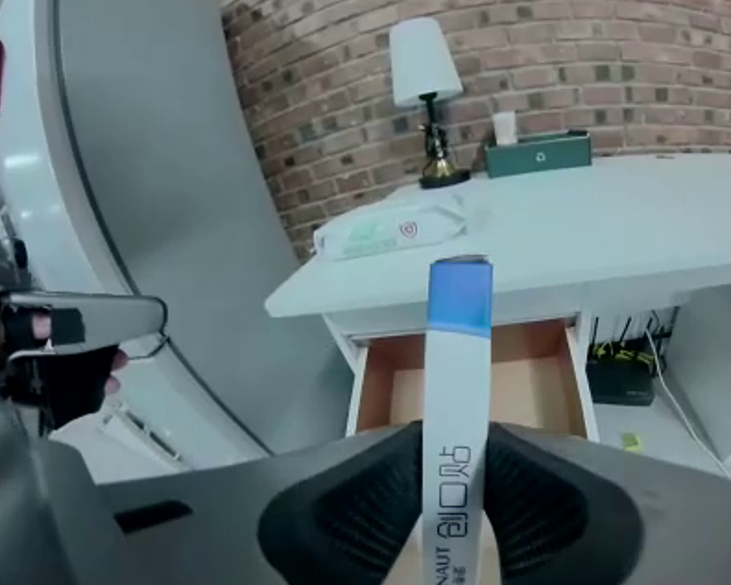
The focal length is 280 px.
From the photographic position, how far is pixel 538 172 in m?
0.511

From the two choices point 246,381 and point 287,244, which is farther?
point 287,244

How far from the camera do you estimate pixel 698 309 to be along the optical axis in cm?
45.1

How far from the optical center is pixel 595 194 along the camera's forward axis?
0.313m

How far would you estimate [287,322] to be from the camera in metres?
0.908

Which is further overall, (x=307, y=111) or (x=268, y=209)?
(x=268, y=209)

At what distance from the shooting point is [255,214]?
83.0 centimetres

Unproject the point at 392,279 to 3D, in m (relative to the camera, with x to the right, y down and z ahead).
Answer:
(0.026, -0.013, 0.279)

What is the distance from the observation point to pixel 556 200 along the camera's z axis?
0.335m

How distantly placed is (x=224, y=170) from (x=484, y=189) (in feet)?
2.194

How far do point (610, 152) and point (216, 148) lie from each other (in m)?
1.080

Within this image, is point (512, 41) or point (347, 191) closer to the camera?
point (512, 41)

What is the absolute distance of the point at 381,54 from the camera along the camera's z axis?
2.052 ft

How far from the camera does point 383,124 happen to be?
0.726 meters

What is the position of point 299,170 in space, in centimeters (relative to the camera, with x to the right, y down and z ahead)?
(-22.4, -38.5, 88.6)

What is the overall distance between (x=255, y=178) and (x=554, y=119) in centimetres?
87.7

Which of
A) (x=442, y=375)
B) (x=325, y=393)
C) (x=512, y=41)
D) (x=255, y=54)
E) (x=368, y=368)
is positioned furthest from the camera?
(x=325, y=393)

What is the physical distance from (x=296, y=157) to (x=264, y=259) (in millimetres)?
332

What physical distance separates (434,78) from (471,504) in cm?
69.3

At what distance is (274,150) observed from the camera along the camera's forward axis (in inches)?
34.54

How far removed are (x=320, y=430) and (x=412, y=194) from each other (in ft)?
2.699

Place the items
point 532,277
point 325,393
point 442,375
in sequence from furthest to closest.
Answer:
1. point 325,393
2. point 532,277
3. point 442,375

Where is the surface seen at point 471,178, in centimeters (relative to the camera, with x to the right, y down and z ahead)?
(25.7, -29.5, 63.8)
